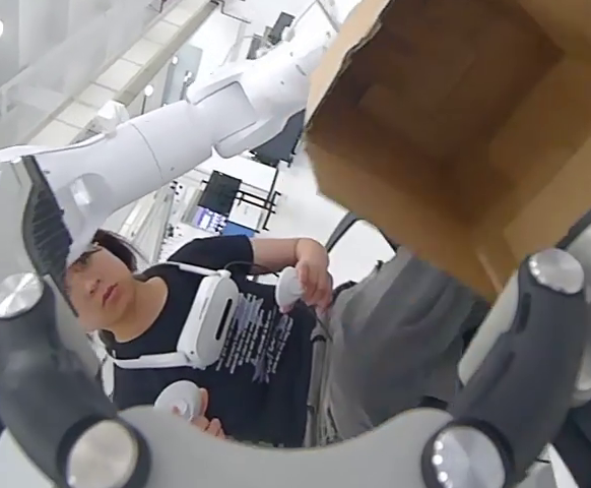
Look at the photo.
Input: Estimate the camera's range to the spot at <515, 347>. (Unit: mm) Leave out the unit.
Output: 75
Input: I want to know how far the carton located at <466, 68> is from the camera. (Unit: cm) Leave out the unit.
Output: 20.4
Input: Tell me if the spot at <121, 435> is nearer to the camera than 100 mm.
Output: Yes.
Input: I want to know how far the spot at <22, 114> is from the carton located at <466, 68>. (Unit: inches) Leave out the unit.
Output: 216.8
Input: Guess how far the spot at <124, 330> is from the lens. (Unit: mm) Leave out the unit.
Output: 894
